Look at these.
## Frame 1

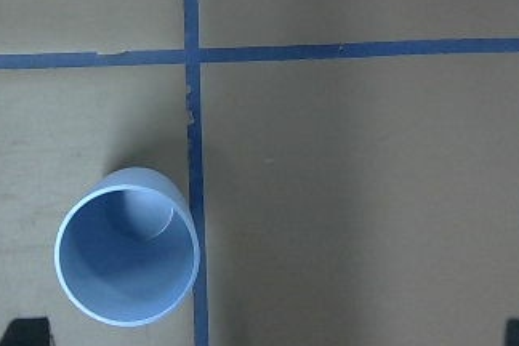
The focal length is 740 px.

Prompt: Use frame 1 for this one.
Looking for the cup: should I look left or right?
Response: left

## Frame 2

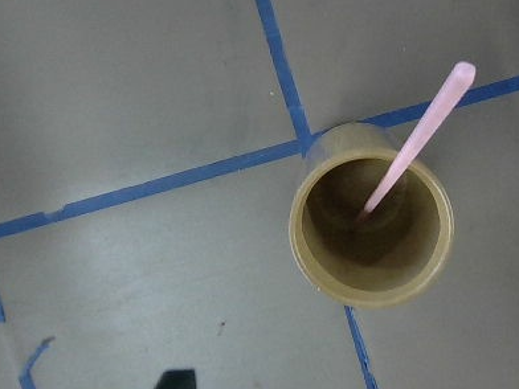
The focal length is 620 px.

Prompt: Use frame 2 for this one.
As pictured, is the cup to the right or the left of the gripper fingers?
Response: right

